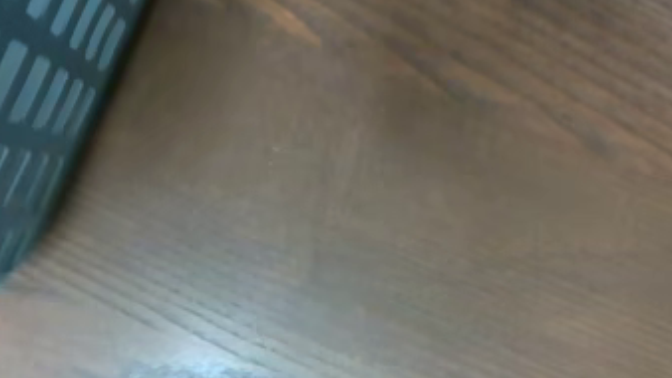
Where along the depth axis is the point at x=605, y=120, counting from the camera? around 37.1 cm
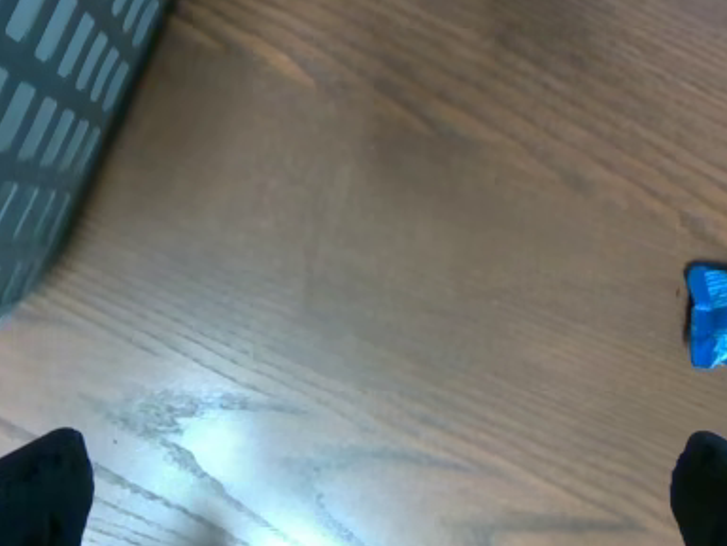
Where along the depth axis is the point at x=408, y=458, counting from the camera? around 37.2 cm
